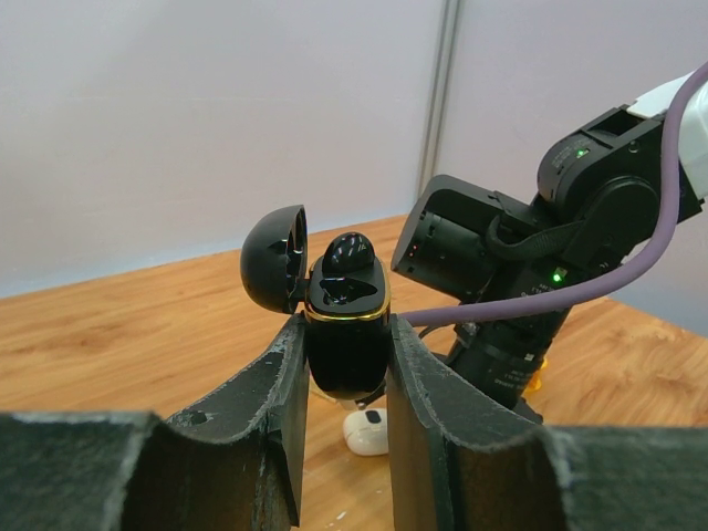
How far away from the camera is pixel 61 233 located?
632 millimetres

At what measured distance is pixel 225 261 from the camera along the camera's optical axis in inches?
29.28

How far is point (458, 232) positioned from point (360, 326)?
0.190m

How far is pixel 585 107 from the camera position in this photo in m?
0.760

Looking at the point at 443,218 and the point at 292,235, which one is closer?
the point at 292,235

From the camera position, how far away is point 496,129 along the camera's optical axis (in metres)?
0.893

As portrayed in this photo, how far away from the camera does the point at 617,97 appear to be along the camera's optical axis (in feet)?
2.365

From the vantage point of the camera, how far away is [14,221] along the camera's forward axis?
1.950ft

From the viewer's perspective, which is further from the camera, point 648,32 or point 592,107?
point 592,107

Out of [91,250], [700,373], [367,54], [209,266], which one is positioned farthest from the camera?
[367,54]

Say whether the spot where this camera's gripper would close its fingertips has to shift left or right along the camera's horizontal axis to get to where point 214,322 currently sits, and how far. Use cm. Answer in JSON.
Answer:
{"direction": "left", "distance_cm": 17.1}

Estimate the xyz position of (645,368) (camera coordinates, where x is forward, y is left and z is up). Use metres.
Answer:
(0.576, -0.355, -0.126)

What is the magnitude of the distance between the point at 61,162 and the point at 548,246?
1.953ft

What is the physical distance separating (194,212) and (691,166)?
0.651 m

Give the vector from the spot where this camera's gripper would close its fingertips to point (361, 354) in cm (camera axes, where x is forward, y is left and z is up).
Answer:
(-3.8, -0.2, -0.2)

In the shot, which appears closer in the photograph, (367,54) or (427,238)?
(427,238)

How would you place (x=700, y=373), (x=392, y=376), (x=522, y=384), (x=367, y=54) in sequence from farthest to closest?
(x=367, y=54)
(x=700, y=373)
(x=522, y=384)
(x=392, y=376)

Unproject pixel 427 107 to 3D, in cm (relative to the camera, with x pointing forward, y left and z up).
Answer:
(97.8, -15.0, 32.2)

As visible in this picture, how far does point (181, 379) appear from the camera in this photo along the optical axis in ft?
1.599

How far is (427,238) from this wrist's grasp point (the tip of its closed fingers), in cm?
15.2

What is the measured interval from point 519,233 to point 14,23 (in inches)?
23.07

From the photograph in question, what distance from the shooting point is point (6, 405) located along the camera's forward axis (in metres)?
0.433

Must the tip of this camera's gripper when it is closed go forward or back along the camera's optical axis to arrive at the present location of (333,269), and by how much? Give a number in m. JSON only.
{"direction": "back", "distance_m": 0.022}

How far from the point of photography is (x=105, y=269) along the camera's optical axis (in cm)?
68.6

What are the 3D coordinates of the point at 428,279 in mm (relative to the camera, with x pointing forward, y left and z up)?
(301, -47, -9)

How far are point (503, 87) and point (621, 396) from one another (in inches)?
22.71

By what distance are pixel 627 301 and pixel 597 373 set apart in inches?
10.61
